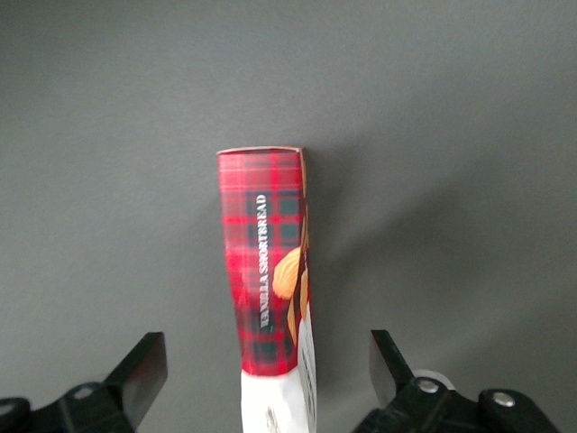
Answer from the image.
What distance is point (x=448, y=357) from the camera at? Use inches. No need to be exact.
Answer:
12 inches
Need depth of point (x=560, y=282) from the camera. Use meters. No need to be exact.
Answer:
0.28 meters
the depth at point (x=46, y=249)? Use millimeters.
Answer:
289 millimeters
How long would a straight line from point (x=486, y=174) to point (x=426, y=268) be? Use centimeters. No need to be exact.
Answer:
8 centimeters
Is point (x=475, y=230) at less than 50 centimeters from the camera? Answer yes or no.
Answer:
yes
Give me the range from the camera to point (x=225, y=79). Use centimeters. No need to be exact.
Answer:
26 centimeters
